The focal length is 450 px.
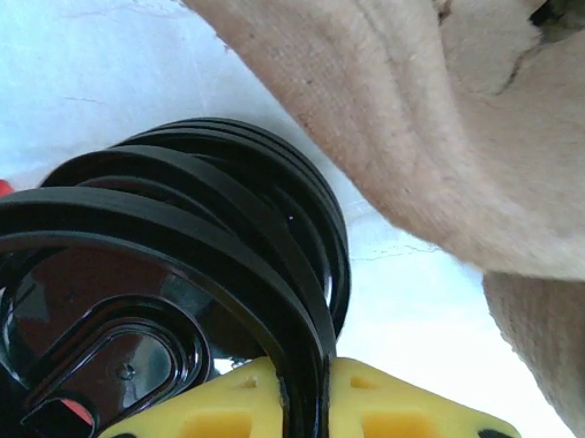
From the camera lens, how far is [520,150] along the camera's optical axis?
0.07 meters

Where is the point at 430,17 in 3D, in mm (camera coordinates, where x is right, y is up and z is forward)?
(19, 28, 62)

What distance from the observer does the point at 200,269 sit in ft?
0.24

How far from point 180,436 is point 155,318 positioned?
3.6cm

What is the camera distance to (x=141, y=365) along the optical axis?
0.10 m

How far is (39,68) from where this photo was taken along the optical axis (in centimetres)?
16.3

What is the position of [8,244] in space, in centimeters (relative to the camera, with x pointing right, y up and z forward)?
(-4.5, -0.4, 7.2)

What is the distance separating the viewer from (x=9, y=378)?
10.2 cm

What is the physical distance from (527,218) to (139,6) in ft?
0.48

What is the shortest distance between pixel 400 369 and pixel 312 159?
3.65 inches

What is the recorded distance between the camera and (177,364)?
0.330 feet

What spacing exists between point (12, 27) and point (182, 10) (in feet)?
0.20

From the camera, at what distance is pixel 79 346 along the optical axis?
0.10 m

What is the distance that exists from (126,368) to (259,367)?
3.6 centimetres

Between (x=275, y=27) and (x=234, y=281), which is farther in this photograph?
(x=234, y=281)

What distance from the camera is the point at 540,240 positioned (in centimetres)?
5.7

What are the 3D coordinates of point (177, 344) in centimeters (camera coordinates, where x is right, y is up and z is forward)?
(-2.5, -2.7, 9.9)

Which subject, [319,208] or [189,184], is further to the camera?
[319,208]

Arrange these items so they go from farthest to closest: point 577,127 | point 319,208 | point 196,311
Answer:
1. point 319,208
2. point 196,311
3. point 577,127

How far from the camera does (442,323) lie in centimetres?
17.6

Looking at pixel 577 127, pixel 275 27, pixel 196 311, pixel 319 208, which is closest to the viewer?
pixel 275 27

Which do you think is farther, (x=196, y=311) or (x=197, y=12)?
(x=196, y=311)

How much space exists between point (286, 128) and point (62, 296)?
0.305 feet
